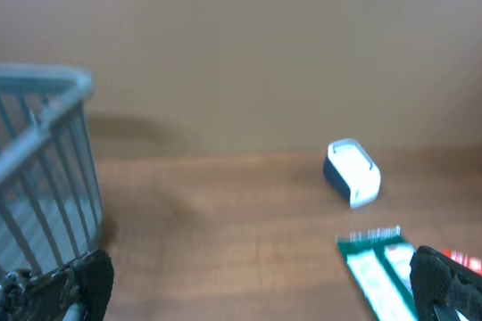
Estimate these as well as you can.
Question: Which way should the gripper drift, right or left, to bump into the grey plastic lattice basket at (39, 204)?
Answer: Left.

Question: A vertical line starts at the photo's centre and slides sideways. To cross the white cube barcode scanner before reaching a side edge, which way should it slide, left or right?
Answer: Right.

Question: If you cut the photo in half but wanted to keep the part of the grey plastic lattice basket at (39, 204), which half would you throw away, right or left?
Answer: Right.

